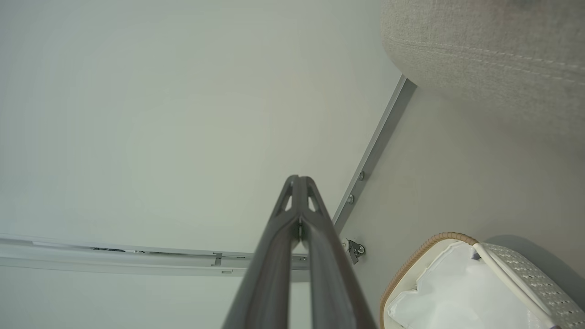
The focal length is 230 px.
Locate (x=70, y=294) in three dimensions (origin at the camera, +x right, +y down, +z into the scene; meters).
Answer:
(-0.613, 0.358, 0.581)

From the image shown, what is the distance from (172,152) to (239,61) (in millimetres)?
313

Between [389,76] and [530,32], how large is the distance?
520 millimetres

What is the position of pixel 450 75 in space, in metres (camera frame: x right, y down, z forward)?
(0.157, -0.088, 0.218)

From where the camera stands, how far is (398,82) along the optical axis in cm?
62.4

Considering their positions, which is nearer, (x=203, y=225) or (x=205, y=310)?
(x=205, y=310)

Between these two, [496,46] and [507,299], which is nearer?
[496,46]

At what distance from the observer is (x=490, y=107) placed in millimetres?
202

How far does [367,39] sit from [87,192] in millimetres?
890

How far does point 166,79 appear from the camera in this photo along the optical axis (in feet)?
1.739

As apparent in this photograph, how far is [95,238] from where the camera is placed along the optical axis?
72.8 centimetres

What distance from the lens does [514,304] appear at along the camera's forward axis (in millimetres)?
315

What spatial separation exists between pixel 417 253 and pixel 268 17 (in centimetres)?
57.7

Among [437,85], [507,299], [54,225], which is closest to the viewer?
[437,85]

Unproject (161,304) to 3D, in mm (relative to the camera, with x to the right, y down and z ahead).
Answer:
(-373, 398, 622)

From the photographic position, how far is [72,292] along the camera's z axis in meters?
0.584

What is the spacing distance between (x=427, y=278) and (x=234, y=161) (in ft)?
1.797

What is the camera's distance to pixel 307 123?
2.121ft

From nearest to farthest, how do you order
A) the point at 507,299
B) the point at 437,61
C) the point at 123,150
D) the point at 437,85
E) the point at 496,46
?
the point at 496,46 < the point at 437,61 < the point at 437,85 < the point at 507,299 < the point at 123,150

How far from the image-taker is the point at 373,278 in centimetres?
70.8

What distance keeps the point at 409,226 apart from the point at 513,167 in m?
0.281

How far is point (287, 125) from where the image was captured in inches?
25.26

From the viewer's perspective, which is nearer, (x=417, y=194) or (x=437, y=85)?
(x=437, y=85)
